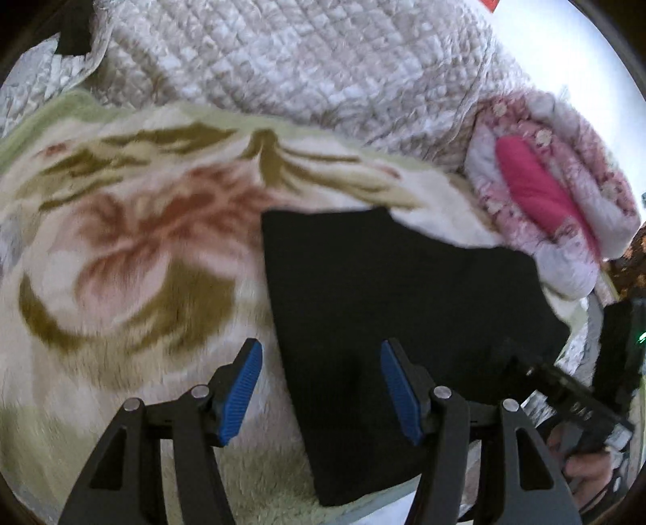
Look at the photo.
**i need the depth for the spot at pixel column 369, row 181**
304 mm

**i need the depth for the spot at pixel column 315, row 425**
110 mm

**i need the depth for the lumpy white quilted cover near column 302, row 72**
327 mm

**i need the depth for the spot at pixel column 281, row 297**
148 mm

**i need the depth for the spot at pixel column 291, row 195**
252 mm

